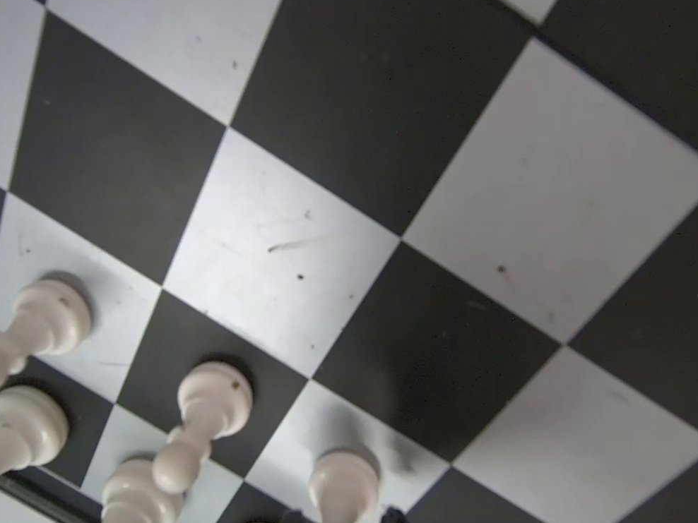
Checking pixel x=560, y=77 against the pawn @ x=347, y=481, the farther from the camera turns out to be the pawn @ x=347, y=481.
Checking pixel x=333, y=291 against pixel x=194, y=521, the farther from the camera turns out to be pixel x=194, y=521.
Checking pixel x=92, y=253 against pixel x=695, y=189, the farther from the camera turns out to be pixel x=92, y=253.
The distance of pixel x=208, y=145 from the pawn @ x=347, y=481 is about 2.8 inches.
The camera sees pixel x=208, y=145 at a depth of 3.3 inches.
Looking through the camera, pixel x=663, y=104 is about 2.8 inches away.
